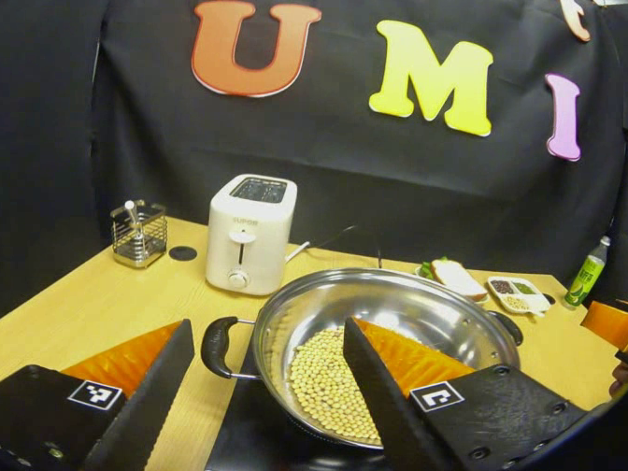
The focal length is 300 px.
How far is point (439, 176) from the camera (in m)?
0.699
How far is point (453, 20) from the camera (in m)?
0.590
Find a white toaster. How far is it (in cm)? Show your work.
Pixel: (252, 206)
Endpoints: (208, 227), (287, 240)
Size in the image = √((287 − 208)² + (240 − 227)²) = 80 px
Physical size ≈ 12.0 cm
Distance from the camera = focal length × physical size ÷ size in the image = 300 × 12.0 ÷ 80 = 45.0 cm
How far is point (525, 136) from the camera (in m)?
0.596
